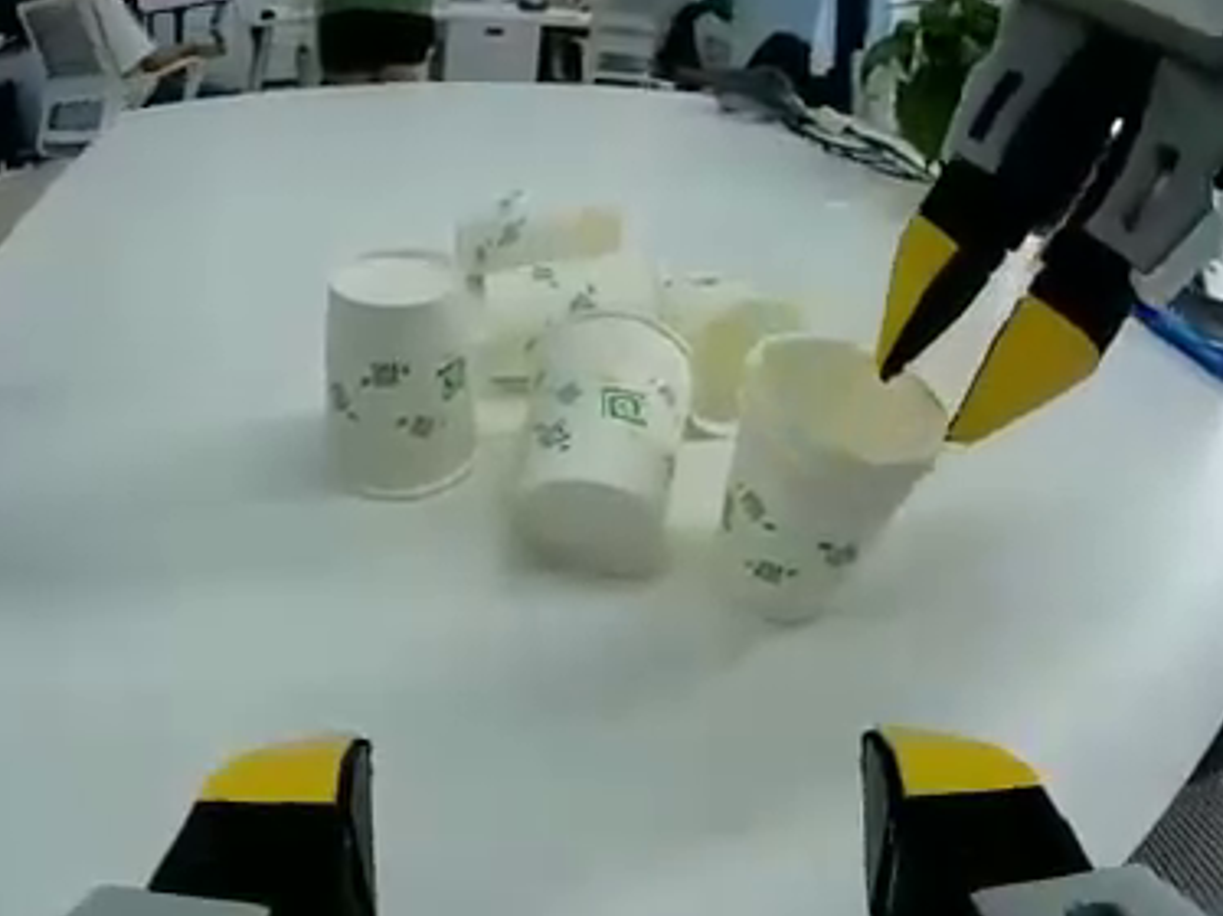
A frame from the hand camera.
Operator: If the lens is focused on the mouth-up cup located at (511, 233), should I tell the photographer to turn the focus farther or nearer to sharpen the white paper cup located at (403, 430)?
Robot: Nearer
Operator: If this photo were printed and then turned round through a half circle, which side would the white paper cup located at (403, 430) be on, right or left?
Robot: Right
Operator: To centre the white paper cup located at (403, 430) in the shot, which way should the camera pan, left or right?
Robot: Left
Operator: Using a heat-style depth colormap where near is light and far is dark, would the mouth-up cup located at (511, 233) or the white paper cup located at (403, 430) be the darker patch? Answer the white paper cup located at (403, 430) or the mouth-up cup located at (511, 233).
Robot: The mouth-up cup
